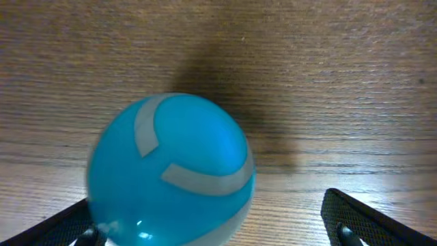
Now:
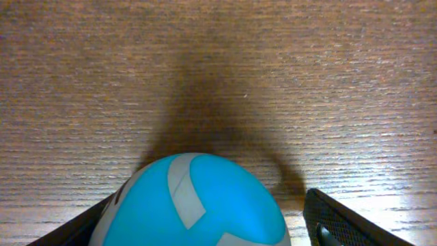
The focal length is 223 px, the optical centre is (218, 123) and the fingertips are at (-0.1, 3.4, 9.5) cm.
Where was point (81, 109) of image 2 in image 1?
[96, 46]
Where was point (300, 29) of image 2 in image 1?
out of view
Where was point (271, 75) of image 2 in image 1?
[267, 19]
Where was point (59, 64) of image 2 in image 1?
[78, 3]
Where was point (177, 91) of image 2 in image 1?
[181, 31]
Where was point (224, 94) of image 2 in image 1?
[224, 36]
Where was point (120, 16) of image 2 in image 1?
out of view
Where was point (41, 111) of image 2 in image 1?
[62, 46]
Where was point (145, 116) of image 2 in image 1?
[152, 54]
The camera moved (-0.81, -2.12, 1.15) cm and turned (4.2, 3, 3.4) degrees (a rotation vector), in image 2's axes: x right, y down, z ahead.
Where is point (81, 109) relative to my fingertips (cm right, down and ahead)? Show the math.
Same point in image 1: (96, 46)
Lens distortion: small
Corrected for the turn = (96, 46) rotated by (-4.2, -3, -3.4) degrees = (79, 70)
Disparity in y = 70 − 109 = -39 px
Pixels from centre = 70 − 123 = -53 px
Depth = (focal length × move down − pixels from centre × move ahead) ÷ disparity = (223 × (-2.12) − (-53) × 1.15) ÷ (-39) = (-472.76 − (-60.95)) ÷ (-39) = -411.81 ÷ (-39) = 10.6 cm
Right of the camera = (x − centre x) × depth ÷ focal length = (81 − 218) × 10.6 ÷ 223 = -6.5 cm
Down from the camera = (y − centre y) × depth ÷ focal length = (109 − 123) × 10.6 ÷ 223 = -0.7 cm
Offset = (right, down, depth) − fingertips = (-6.5, -0.7, 10.6) − (-0.1, 3.4, 9.5) = (-6.4, -4.1, 1.1) cm
Between the fingers? no
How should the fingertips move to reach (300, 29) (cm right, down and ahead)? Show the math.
Same point in image 1: out of view, so can't triangulate
Estimated depth ≈ 9.5 cm
Right of the camera = (x − centre x) × depth ÷ focal length = (300 − 218) × 9.5 ÷ 223 = 3.5 cm
Down from the camera = (y − centre y) × depth ÷ focal length = (29 − 123) × 9.5 ÷ 223 = -4.0 cm
Offset = (right, down, depth) − fingertips = (3.5, -4.0, 9.5) − (-0.1, 3.4, 9.5) = (3.6, -7.4, 0.0) cm
Between the fingers? no
